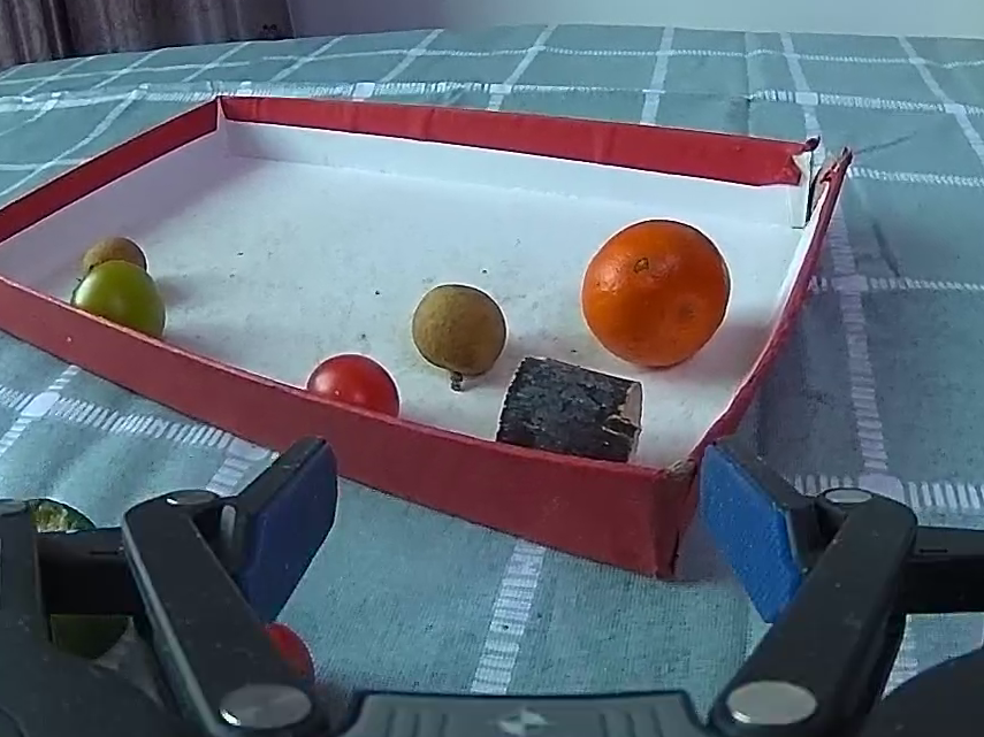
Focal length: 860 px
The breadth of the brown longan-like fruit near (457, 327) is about thirty-one millimetres.
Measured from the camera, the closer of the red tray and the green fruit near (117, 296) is the red tray.
